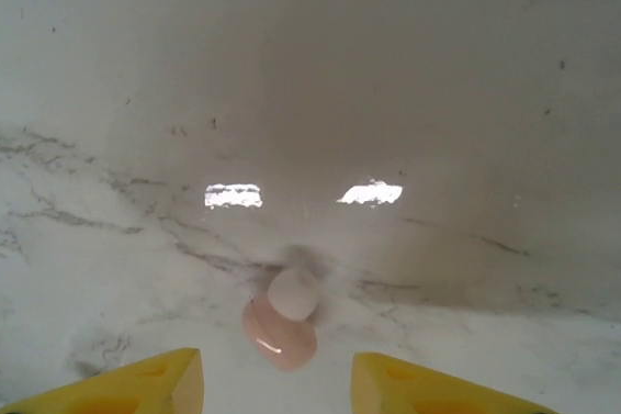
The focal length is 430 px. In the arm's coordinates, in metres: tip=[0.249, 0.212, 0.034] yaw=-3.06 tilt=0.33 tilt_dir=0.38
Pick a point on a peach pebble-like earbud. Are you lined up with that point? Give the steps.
Peach pebble-like earbud: pixel (281, 327)
Where the gripper would land: (294, 331)
Error right in the image ~ -0.004 m
Error up in the image ~ 0.000 m
Image right, in the arm's axes = (cos(yaw), sin(yaw)) = (cos(-3.06), sin(-3.06)) = (-0.997, -0.082)
Image up, in the arm's axes = (-sin(yaw), cos(yaw)) = (0.082, -0.997)
Move = error right * image right + error up * image up = -0.004 * (-0.997, -0.082) + 0.000 * (0.082, -0.997) = (0.004, 0.000) m
Target = tip + move = (0.249, 0.212) + (0.004, 0.000) = (0.253, 0.212) m
Length of the move = sqrt(0.004**2 + 0.000**2) = 0.004 m
Lined up (within 0.02 m)? 0.004 < 0.02, so yes
